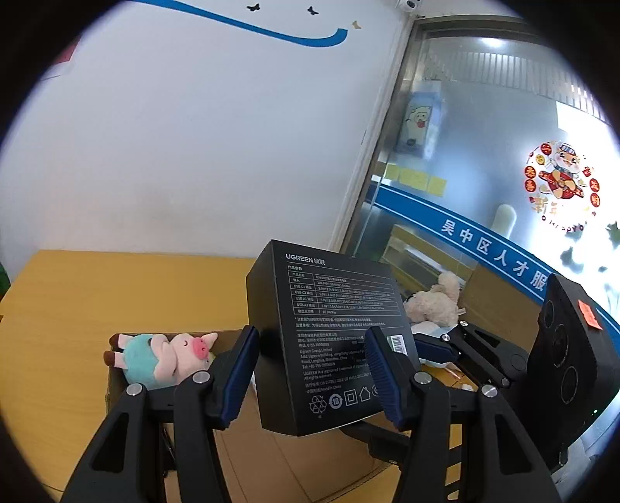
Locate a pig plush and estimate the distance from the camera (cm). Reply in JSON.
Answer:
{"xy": [163, 358], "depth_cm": 29.0}

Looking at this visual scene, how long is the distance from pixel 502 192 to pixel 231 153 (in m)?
0.92

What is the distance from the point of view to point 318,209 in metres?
0.98

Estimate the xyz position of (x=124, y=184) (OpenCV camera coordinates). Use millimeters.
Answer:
(-595, -270, 554)

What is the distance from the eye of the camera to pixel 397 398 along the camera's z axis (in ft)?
0.22

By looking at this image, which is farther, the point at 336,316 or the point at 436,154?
the point at 436,154

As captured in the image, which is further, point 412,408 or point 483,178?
point 483,178

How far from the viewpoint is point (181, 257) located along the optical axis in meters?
0.76

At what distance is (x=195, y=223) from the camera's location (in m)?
0.75

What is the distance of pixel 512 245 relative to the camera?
1.794ft

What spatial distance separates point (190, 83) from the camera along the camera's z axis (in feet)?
1.63

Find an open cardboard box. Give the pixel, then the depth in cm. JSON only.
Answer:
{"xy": [248, 457], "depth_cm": 27.5}

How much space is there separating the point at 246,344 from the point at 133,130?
792 millimetres

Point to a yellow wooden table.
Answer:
(78, 302)

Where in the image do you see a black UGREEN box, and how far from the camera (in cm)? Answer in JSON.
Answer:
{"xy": [329, 333], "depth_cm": 11.2}

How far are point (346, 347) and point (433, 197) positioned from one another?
87.5 centimetres

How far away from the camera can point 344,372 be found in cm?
10.7

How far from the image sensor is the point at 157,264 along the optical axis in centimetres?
66.7

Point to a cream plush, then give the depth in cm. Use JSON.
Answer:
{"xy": [434, 302], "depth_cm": 61.1}

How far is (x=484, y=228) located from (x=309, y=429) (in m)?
0.82

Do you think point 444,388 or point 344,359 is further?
point 344,359

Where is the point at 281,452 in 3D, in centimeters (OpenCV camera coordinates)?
(-4.8, 29.8, 30.1)
